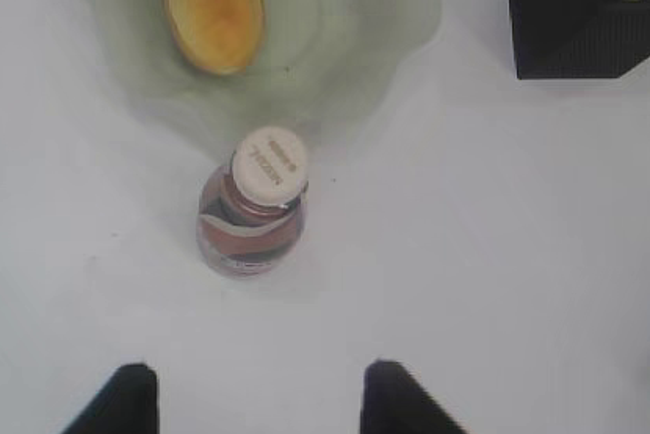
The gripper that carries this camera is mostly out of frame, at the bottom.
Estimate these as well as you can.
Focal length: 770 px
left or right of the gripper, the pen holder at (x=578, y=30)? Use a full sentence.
In this image, the pen holder at (x=578, y=30) sits on the gripper's right.
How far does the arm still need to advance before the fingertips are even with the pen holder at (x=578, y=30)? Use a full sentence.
The approach-axis offset between the TCP and the pen holder at (x=578, y=30) is 354 mm.
